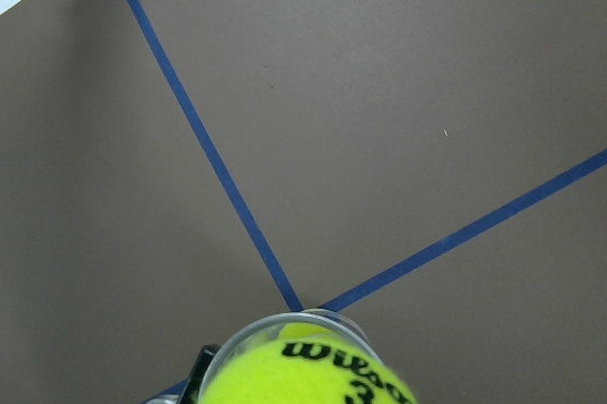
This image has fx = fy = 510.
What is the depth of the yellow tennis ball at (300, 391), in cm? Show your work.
True size ≈ 5.2 cm
Endpoints: (204, 391), (409, 391)
Size in the image = 409 − 204 = 205 px
Distance from the camera = focal length × true size ÷ size in the image = 510 × 5.2 ÷ 205 = 12.9 cm
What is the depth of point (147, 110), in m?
0.46
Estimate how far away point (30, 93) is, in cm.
48.7
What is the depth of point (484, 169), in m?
0.40
